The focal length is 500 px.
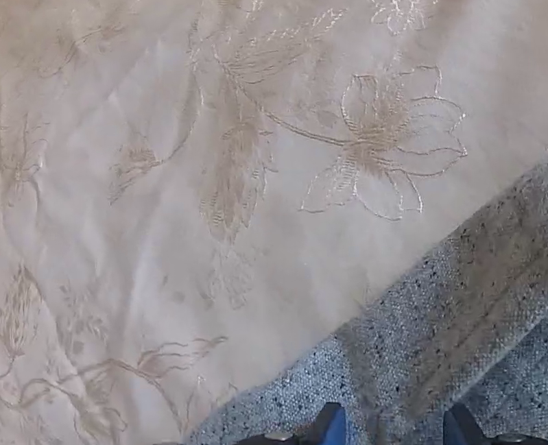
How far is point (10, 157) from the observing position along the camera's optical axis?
0.379 m

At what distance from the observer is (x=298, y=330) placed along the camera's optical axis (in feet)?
0.649

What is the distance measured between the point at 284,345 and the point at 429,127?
0.105 meters

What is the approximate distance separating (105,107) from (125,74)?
2.5cm

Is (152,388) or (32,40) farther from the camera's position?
(32,40)

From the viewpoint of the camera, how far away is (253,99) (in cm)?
23.7

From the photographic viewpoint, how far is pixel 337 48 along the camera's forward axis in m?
0.221

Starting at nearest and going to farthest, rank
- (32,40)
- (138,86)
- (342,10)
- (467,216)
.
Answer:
1. (467,216)
2. (342,10)
3. (138,86)
4. (32,40)

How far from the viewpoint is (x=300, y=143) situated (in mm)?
220

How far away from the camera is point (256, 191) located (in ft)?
0.733

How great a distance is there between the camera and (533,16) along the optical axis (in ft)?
0.588

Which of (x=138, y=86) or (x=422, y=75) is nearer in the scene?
(x=422, y=75)

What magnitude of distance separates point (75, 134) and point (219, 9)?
4.93 inches

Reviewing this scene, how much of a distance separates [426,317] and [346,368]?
1.20 inches

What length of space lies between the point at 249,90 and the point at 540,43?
0.133 metres

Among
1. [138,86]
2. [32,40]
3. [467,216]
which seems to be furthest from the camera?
[32,40]

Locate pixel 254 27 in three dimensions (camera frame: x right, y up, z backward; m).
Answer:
(-0.014, 0.103, -0.257)

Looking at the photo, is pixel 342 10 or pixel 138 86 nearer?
pixel 342 10

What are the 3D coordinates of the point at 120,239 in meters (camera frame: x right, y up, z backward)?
(-0.081, -0.007, -0.257)

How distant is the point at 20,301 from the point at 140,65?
0.539 ft

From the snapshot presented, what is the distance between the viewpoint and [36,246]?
0.305 metres

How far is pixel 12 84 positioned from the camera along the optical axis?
45.3 cm

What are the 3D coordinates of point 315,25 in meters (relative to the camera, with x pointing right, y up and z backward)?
(0.016, 0.095, -0.233)
